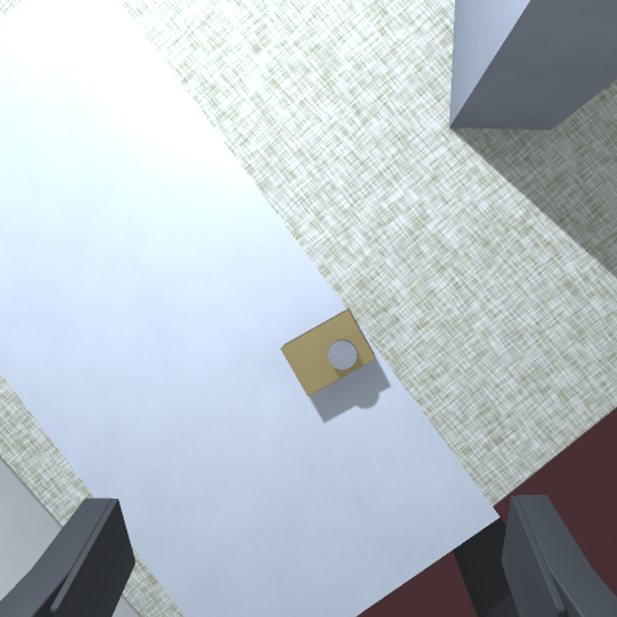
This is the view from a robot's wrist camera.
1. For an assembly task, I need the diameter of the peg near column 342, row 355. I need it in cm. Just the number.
2.2
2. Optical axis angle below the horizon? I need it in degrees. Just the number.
84
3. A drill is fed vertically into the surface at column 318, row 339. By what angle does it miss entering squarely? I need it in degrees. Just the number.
0
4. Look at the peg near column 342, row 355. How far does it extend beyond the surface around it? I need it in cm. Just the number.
1.2
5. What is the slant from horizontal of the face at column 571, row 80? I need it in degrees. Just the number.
90
